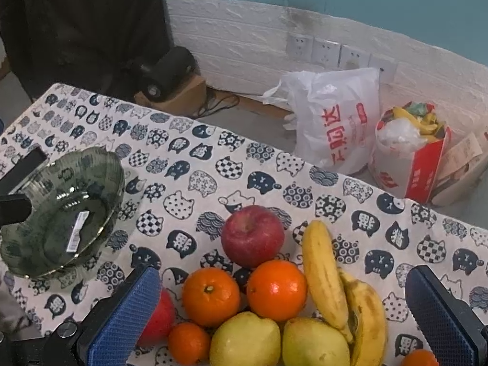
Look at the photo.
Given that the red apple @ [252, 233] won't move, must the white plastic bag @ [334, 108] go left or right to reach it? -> left
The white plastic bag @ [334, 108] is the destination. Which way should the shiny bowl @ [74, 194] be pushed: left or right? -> right
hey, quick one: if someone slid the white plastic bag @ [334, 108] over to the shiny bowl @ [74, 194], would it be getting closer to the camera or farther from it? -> closer
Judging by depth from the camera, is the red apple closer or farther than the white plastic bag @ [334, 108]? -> closer
